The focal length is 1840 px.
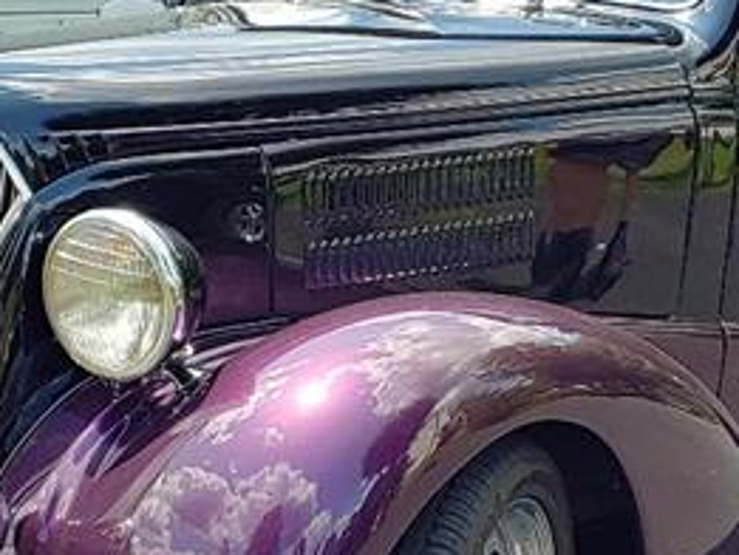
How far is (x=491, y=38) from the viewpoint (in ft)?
12.8

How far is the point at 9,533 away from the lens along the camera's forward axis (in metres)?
2.88

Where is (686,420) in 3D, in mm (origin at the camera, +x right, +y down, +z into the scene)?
(597, 269, 3441)

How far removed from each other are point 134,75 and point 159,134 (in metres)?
0.17

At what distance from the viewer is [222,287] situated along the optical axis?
3.21m

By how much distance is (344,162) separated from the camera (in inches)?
133

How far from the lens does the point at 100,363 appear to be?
9.72 feet

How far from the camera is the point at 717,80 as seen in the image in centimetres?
413

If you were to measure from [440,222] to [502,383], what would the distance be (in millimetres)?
619

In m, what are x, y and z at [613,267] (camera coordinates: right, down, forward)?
(0.52, -0.02, 3.90)

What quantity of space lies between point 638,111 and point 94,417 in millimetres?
1507

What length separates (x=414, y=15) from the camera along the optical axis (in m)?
4.11

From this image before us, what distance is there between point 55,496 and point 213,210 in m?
0.60

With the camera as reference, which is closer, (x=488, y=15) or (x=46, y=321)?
(x=46, y=321)

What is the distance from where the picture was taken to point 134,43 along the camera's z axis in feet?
11.8

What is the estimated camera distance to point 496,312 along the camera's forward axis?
127 inches

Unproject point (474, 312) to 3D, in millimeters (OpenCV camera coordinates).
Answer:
(182, 62, 3187)

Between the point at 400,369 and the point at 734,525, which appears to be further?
the point at 734,525

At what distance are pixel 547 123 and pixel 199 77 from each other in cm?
79

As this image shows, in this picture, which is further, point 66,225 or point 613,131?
point 613,131

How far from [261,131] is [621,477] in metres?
0.91
